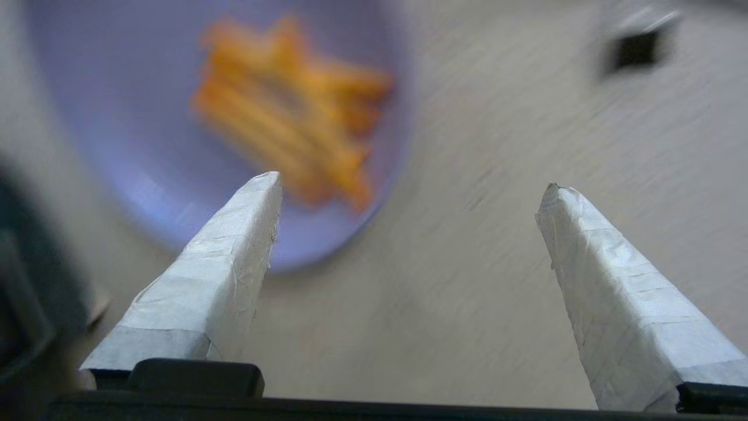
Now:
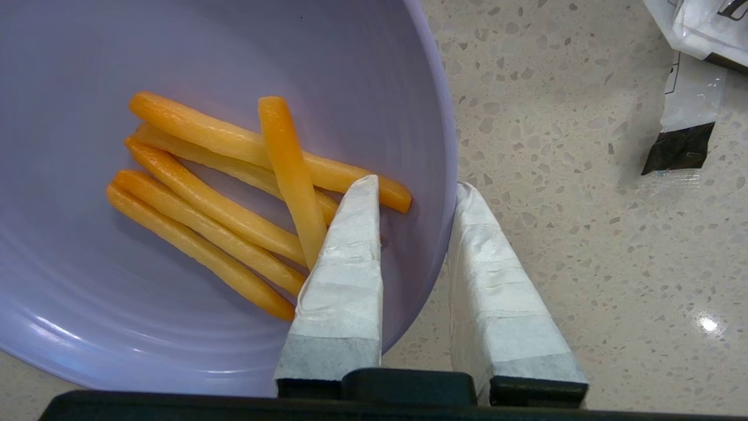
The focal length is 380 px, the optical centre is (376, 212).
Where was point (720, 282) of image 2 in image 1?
[687, 176]
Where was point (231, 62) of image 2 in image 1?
out of view
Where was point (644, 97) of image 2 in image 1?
[603, 8]
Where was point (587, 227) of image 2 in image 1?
[564, 122]
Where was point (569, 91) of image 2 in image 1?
[542, 6]
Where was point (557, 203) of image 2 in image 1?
[538, 101]
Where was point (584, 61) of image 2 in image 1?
out of view
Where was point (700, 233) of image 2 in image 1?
[664, 128]
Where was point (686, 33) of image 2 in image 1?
out of view
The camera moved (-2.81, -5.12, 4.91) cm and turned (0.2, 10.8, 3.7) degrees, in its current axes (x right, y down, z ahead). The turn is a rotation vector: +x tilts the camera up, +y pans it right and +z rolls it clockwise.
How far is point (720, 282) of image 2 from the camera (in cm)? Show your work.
Match in image 1: (687, 176)
Lens distortion: small
Without the rotation = (687, 176) rotated by (-0.2, -10.8, -3.7) degrees = (580, 166)
Shift in x = 580 − 720 = -140 px
Pixels from centre = 580 − 376 = 204 px
Depth = (focal length × move right − pixels from centre × move ahead) / shift = (380 × (-2.81) − 204 × 4.91) / (-140) = (-1067.8 − 1001.64) / (-140) = -2069.44 / (-140) = 14.8 cm
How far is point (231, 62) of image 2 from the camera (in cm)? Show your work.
Match in image 1: out of view, so can't triangulate
Depth by eye ≈ 12.6 cm
